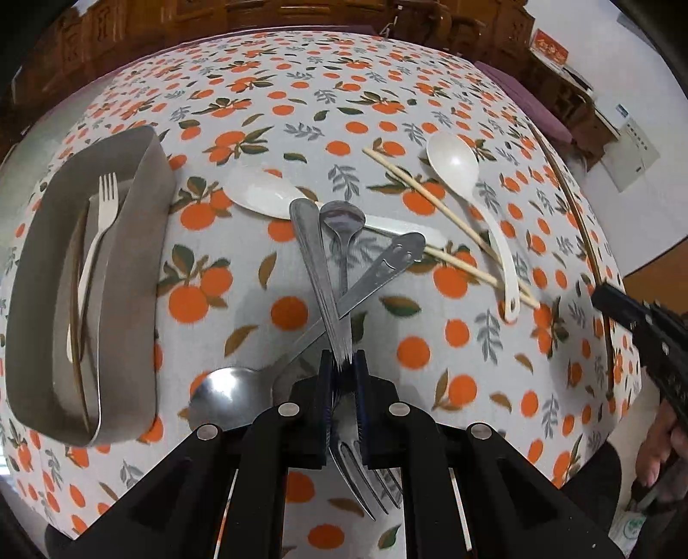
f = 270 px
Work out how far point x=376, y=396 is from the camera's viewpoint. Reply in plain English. The z-distance from the camera to point x=376, y=396 is 87 mm.
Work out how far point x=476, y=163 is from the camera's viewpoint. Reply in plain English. The z-distance from the camera to point x=476, y=163 is 202 mm.
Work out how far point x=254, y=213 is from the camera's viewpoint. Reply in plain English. The z-distance from the camera to point x=254, y=213 is 169 mm.
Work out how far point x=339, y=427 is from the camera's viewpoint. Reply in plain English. The z-distance from the camera to point x=339, y=427 is 125 mm.
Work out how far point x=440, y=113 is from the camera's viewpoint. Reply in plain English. The z-distance from the camera to point x=440, y=113 is 259 mm.
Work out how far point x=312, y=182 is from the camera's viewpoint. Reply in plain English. The z-distance from the camera to point x=312, y=182 is 185 mm.
